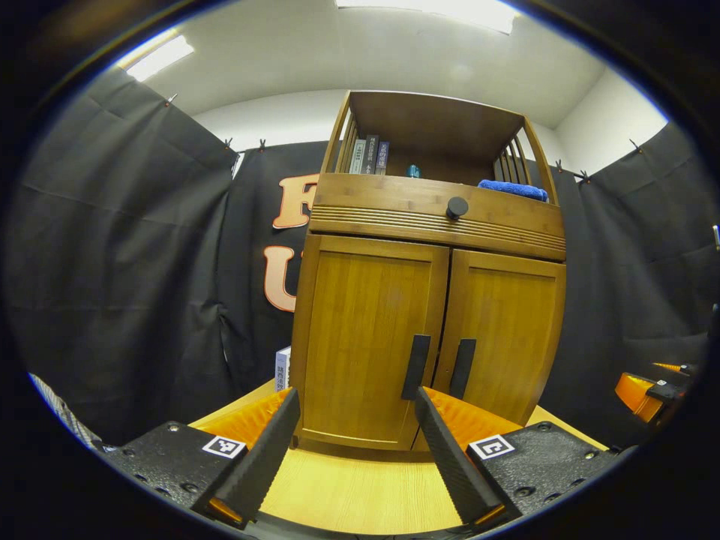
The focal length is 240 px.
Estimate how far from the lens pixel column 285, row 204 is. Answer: About 1.130 meters.
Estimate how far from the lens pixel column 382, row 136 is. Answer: About 0.817 meters.
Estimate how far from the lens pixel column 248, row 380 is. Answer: About 1.097 meters.
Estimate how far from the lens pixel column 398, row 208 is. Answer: About 0.464 meters.
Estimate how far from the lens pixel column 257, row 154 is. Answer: About 1.235 meters.
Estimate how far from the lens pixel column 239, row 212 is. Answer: About 1.164 meters.
